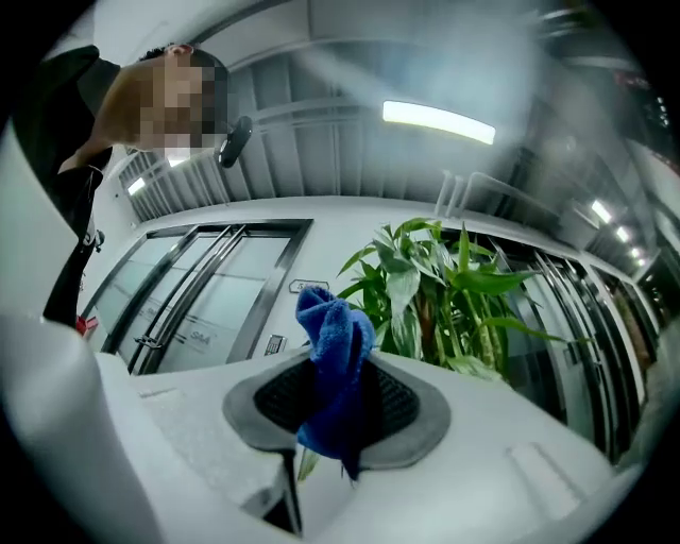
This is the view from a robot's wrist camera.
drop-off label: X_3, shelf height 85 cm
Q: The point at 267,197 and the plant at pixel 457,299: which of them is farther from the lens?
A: the point at 267,197
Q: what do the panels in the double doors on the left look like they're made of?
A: frosted glass
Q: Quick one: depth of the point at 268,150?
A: 170 centimeters
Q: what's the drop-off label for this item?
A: X_3
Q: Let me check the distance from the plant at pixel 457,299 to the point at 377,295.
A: 22 centimeters
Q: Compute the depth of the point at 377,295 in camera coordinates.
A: 47 centimeters
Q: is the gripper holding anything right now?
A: Yes, it's holding a bunched-up blue cloth between its dark jaws.
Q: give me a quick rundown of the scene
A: Fisheye view of an indoor corridor with white walls, framed glass doors and bright strip lights on the ceiling. A leafy green plant stands near the middle, and a person with a blurred-out face leans in at the upper left. White and dark grey gripper parts fill the foreground.
